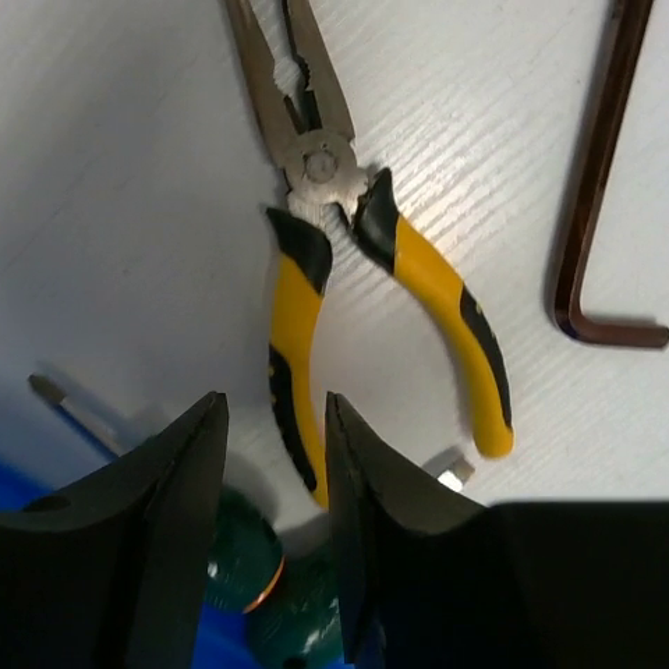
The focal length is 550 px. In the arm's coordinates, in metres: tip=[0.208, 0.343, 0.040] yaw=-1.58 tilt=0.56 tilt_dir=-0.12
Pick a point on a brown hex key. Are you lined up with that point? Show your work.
Brown hex key: pixel (626, 24)
Going straight down, the gripper lands at: (272, 383)
Offset right in the picture ~ 0.093 m
Offset up in the picture ~ 0.098 m
Picture right, in the arm's axes = (cos(yaw), sin(yaw)) = (cos(-1.58), sin(-1.58)) = (-0.009, -1.000)
Picture up, in the arm's axes = (-sin(yaw), cos(yaw)) = (1.000, -0.009)
Move = offset right * picture right + offset up * picture up = 0.093 * (-0.009, -1.000) + 0.098 * (1.000, -0.009) = (0.097, -0.094) m
Target = tip + move = (0.208, 0.343) + (0.097, -0.094) = (0.305, 0.249) m
Distance to move = sqrt(0.097**2 + (-0.094)**2) = 0.135 m
Lined up (within 0.02 m)? 0.135 >= 0.02, so no
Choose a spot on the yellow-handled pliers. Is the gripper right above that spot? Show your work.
Yellow-handled pliers: pixel (307, 145)
Going straight down, the gripper lands at: (272, 383)
Offset right in the picture ~ 0.009 m
Offset up in the picture ~ 0.067 m
Picture right, in the arm's axes = (cos(yaw), sin(yaw)) = (cos(-1.58), sin(-1.58)) = (-0.009, -1.000)
Picture up, in the arm's axes = (-sin(yaw), cos(yaw)) = (1.000, -0.009)
Move = offset right * picture right + offset up * picture up = 0.009 * (-0.009, -1.000) + 0.067 * (1.000, -0.009) = (0.067, -0.010) m
Target = tip + move = (0.208, 0.343) + (0.067, -0.010) = (0.275, 0.333) m
Distance to move = sqrt(0.067**2 + (-0.010)**2) = 0.068 m
Lined up (within 0.02 m)? 0.068 >= 0.02, so no
